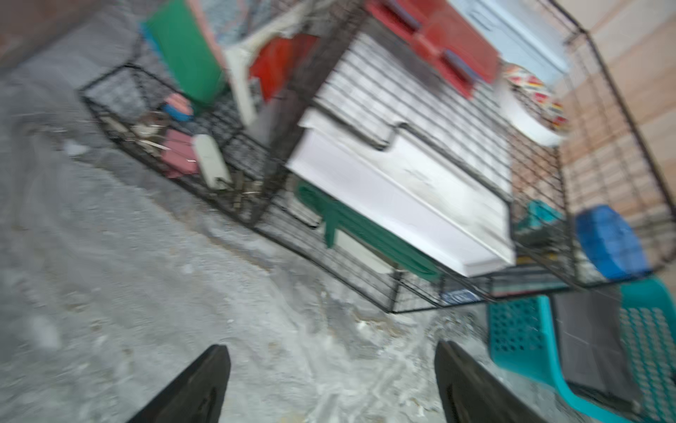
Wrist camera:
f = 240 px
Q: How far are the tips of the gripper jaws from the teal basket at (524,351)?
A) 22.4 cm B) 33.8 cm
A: B) 33.8 cm
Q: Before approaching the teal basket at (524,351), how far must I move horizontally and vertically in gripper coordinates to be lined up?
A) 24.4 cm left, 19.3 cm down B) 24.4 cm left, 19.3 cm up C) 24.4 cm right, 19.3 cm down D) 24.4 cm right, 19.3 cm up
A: C) 24.4 cm right, 19.3 cm down
